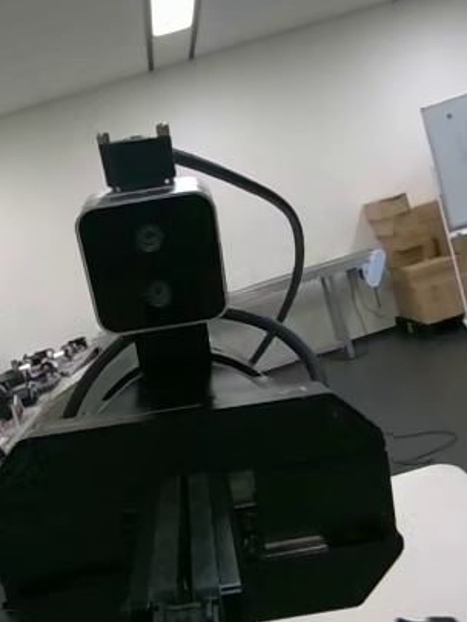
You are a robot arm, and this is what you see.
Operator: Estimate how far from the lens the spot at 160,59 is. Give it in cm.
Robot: Estimated at 450.9 centimetres.
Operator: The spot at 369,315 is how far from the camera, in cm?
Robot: Somewhere near 493.7 centimetres.
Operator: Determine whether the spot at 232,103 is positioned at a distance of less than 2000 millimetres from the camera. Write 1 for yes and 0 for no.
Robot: 0
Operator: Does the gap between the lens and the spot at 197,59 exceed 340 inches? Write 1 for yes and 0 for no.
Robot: 0
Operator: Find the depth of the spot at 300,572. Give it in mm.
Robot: I'd estimate 168 millimetres.
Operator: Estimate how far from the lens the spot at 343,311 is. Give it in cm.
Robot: It's 491.6 centimetres away.
